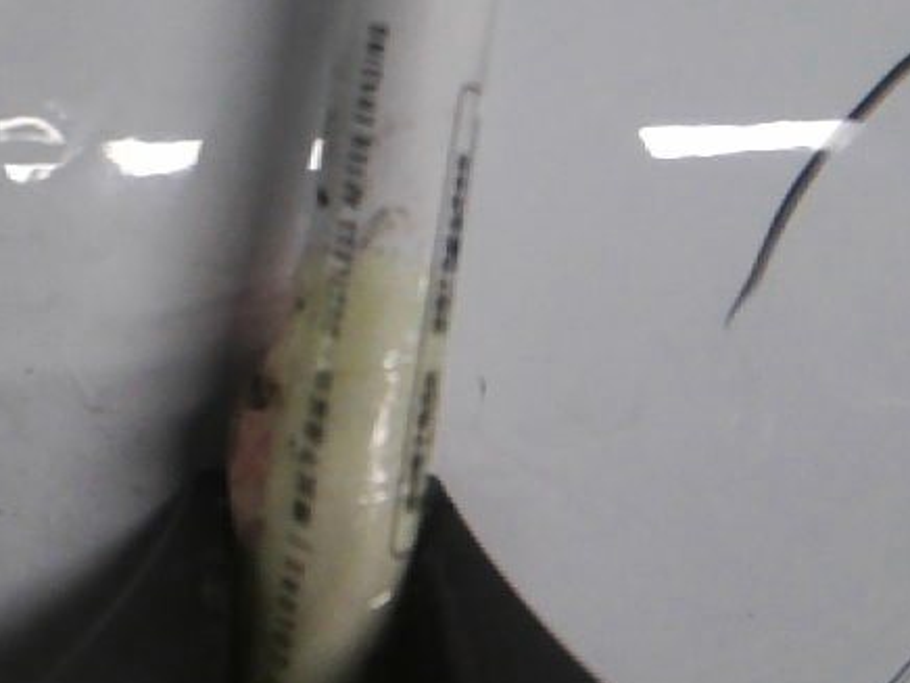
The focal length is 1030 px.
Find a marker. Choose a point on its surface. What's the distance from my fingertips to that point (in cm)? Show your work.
Where the fingertips would meet: pixel (314, 547), depth ≈ 11.6 cm
Marker: pixel (332, 443), depth ≈ 8.9 cm
Ahead = object depth − fingertip depth = 8.9 − 11.6 = -2.7 cm
Right of the fingertips ≈ 0.2 cm
Down from the fingertips ≈ -1.7 cm
Total distance = √(ahead² + right² + down²) = √((-2.7)² + 0.2² + (-1.7)²) = 3.2 cm
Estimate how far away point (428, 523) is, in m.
0.101
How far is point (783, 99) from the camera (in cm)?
13.2
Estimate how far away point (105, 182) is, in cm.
10.5
